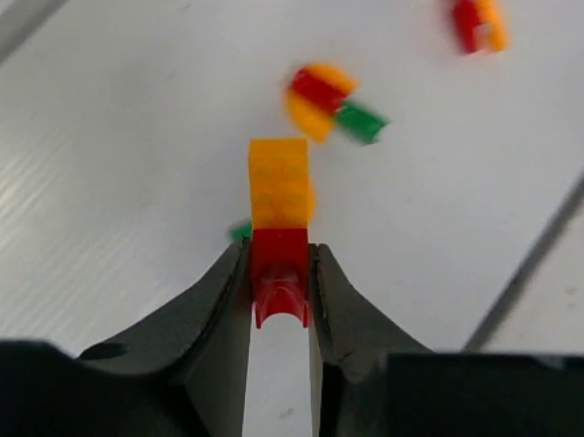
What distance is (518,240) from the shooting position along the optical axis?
0.405 meters

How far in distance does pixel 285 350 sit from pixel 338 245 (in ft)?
0.902

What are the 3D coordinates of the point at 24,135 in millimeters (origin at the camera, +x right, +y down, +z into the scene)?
(-144, -45, 283)

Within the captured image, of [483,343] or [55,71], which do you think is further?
[483,343]

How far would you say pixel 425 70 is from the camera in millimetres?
368

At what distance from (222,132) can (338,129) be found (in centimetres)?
7.8

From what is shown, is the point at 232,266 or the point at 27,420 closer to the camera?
the point at 27,420

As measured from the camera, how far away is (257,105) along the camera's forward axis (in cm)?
32.7

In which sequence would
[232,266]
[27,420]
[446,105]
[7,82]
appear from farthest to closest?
[446,105], [7,82], [232,266], [27,420]

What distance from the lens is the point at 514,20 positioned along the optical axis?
0.392 metres

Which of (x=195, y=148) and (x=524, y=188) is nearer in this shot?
(x=195, y=148)

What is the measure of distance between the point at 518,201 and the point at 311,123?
0.603 ft

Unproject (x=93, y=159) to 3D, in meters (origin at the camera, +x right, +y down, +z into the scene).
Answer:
(-0.111, -0.033, 0.296)

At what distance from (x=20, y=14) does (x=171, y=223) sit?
0.453 feet

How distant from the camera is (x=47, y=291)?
29.2 centimetres

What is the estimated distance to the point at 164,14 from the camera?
0.304m

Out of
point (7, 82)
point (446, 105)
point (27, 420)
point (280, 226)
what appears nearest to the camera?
point (27, 420)

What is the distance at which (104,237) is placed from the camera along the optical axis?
300 mm

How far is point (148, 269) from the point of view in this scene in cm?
31.0

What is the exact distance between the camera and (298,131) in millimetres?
336

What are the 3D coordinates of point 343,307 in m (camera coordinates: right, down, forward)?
(0.010, 0.016, 0.099)

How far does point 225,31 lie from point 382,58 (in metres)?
0.110

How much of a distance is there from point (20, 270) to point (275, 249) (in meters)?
0.208
